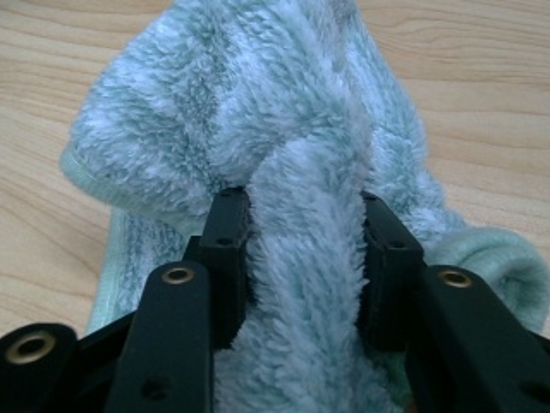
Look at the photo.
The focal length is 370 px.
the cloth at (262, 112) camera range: 8.9 centimetres
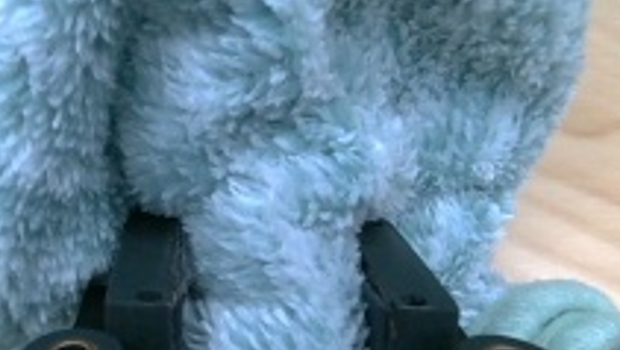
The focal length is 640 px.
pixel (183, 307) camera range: 8.3 centimetres
